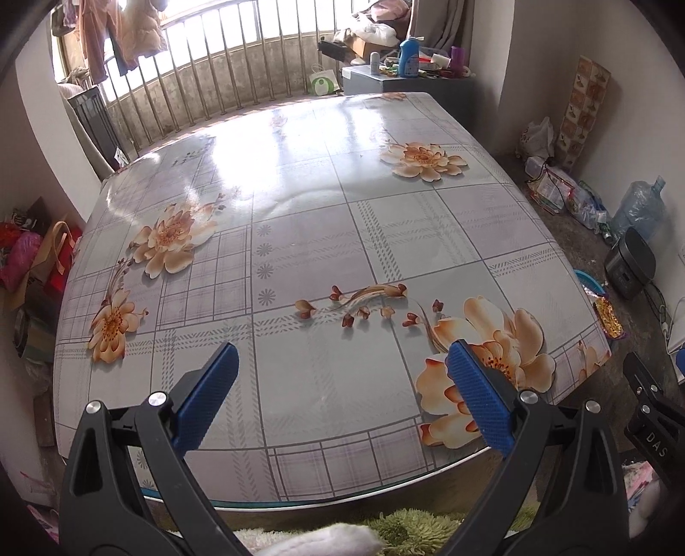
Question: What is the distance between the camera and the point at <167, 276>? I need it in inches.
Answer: 8.8 in.

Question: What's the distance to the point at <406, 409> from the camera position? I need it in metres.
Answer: 0.151 m.

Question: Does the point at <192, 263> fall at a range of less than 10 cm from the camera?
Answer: No.

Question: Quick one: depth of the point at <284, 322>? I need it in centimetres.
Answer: 19.2 cm.

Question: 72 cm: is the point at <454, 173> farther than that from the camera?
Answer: No.

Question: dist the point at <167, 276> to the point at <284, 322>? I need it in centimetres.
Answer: 14.2 cm.

